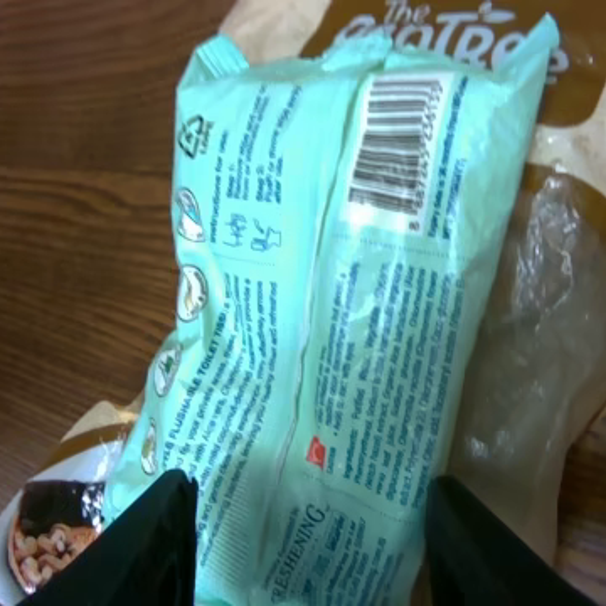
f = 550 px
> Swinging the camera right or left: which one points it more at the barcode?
Right
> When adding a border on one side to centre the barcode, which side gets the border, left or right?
Right
